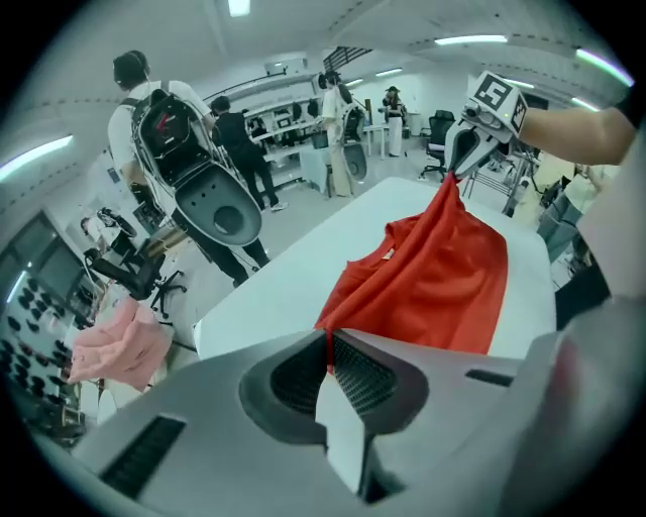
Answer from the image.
(1) What depth does the camera see pixel x=367, y=240 at?
Solution: 34.0 cm
(2) Out of pixel x=279, y=265 and pixel x=369, y=160, which one is the farther away?
Solution: pixel x=369, y=160
(3) What's the camera's distance to pixel x=428, y=188?
Solution: 45.7 cm
